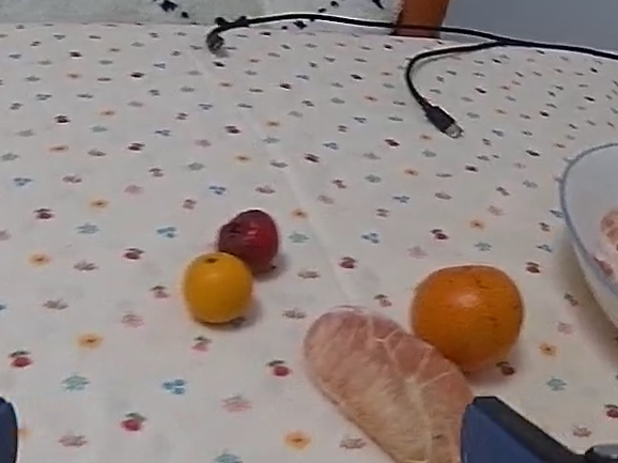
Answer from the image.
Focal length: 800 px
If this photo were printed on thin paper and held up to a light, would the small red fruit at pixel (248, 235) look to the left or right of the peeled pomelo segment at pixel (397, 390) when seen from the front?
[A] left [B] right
[A] left
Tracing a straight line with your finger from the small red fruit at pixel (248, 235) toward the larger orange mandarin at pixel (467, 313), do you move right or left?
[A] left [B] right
[B] right
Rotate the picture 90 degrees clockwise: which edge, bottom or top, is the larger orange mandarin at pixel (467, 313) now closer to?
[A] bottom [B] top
[A] bottom
